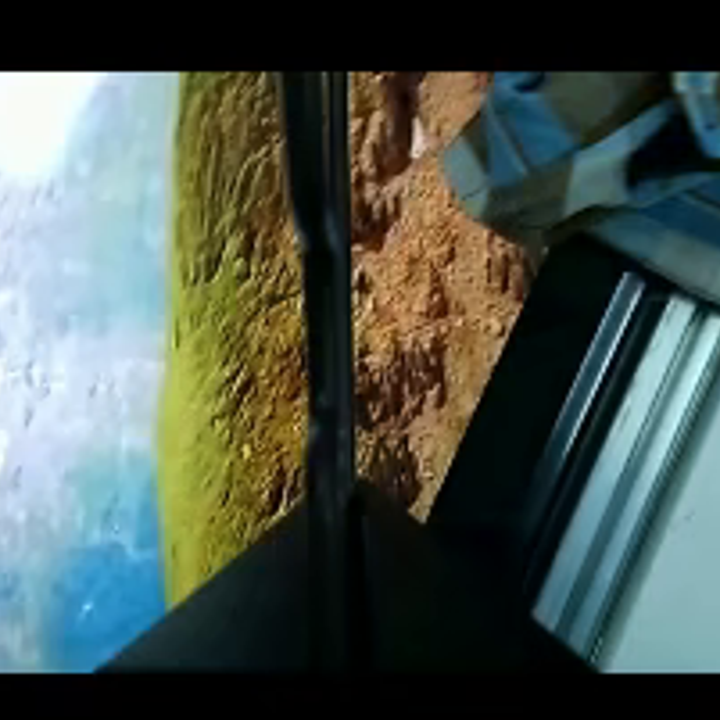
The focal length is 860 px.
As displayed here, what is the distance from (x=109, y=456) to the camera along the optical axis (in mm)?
388

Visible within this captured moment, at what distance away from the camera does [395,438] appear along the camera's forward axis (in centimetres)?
40.9

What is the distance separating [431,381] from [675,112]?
0.155m

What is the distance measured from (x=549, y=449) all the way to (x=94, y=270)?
0.761 feet

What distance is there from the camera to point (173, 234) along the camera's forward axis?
0.394m

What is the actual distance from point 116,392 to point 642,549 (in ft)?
0.863

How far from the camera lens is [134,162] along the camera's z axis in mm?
394

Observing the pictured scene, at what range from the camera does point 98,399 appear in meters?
0.389

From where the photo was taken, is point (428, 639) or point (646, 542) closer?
point (428, 639)

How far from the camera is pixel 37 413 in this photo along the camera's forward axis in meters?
0.386

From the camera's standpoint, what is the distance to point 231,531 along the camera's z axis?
38.6 centimetres

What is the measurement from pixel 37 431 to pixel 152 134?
0.146 meters

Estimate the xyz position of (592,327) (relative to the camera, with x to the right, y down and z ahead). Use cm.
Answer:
(11.4, -1.6, 42.7)

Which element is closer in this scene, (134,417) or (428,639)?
(428,639)

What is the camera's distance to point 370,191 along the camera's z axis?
41.1 cm

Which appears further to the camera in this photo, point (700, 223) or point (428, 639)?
point (700, 223)

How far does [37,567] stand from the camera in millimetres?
383

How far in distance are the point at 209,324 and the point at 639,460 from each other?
218 millimetres

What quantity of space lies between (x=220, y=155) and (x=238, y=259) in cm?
4.9

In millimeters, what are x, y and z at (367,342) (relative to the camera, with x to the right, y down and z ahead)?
(3, -8, 408)

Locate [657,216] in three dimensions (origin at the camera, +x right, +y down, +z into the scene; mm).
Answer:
(144, -70, 426)
